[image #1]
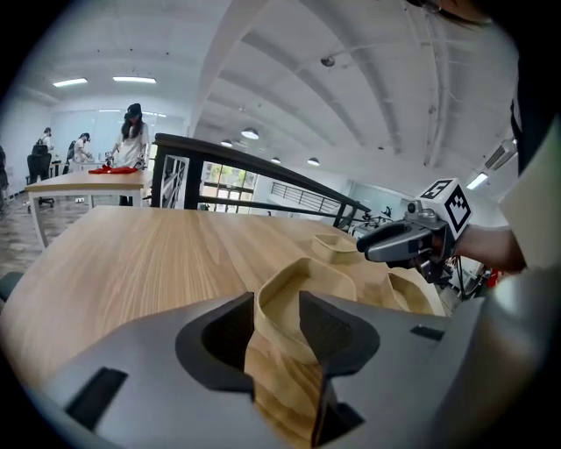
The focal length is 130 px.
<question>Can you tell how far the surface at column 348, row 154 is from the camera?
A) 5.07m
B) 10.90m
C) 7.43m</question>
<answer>A) 5.07m</answer>
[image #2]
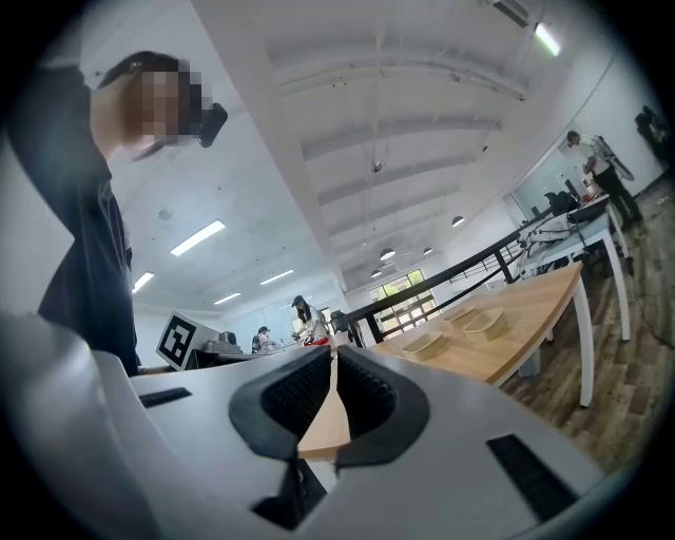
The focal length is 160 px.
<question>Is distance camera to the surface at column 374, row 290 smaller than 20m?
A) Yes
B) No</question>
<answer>A) Yes</answer>
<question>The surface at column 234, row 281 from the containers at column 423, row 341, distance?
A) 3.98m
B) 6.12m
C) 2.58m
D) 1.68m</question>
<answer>B) 6.12m</answer>
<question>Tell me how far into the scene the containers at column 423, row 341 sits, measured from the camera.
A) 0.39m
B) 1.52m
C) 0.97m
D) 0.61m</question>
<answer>D) 0.61m</answer>
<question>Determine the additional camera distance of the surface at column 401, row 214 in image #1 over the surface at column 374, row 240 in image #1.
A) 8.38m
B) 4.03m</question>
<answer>B) 4.03m</answer>
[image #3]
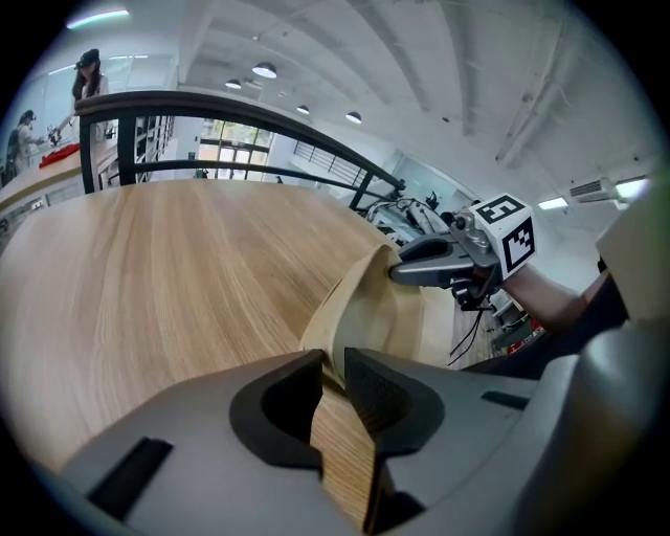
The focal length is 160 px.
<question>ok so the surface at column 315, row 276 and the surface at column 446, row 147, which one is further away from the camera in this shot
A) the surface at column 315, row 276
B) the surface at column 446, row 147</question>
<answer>B) the surface at column 446, row 147</answer>
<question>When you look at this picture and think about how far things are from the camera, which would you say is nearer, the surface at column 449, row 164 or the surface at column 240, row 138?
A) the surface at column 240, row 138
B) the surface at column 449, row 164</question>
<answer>B) the surface at column 449, row 164</answer>
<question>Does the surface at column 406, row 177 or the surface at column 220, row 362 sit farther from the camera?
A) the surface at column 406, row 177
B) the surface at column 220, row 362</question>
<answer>A) the surface at column 406, row 177</answer>
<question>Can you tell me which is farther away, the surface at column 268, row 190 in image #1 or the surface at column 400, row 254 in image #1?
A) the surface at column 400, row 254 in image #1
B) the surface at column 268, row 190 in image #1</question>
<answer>B) the surface at column 268, row 190 in image #1</answer>
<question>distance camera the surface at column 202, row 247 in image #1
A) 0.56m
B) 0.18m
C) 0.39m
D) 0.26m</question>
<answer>D) 0.26m</answer>
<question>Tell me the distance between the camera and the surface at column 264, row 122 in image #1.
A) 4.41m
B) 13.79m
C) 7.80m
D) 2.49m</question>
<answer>A) 4.41m</answer>
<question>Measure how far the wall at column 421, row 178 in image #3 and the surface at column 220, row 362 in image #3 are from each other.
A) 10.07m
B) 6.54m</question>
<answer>B) 6.54m</answer>
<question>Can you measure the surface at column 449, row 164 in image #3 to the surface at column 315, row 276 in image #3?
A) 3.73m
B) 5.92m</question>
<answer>B) 5.92m</answer>
